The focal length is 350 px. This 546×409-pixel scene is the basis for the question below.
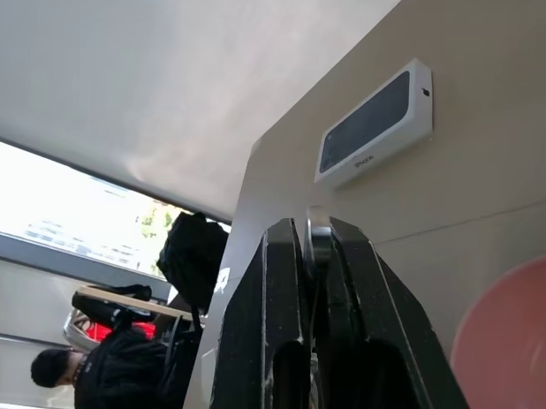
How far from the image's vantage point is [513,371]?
0.688 feet

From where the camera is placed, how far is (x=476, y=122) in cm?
32.0

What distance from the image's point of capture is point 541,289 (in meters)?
0.193

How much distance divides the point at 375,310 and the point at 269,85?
978 millimetres

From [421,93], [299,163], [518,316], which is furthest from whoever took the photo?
[299,163]

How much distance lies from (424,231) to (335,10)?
1.976 ft

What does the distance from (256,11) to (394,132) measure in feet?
1.915

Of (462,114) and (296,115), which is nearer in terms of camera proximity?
(462,114)

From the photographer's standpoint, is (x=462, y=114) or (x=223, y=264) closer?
(x=462, y=114)

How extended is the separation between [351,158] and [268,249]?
0.366 metres

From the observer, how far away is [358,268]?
69 mm

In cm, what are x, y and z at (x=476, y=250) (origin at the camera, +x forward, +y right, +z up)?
(27.6, 16.2, -3.7)

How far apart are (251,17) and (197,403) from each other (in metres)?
0.845

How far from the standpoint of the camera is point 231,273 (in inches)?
29.94

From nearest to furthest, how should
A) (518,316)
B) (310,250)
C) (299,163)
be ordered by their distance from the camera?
1. (310,250)
2. (518,316)
3. (299,163)

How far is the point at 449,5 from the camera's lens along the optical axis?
0.416 meters

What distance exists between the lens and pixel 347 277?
6.8 cm

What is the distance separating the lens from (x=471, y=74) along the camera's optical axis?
0.346 meters

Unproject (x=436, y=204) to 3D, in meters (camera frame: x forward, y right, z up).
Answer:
(0.329, 0.154, 0.000)

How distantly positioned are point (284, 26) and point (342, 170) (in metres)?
0.522

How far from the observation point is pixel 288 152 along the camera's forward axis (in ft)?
2.317

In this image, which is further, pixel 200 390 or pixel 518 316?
pixel 200 390

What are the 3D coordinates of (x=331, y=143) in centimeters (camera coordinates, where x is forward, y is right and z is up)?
(48.3, 8.1, 8.5)
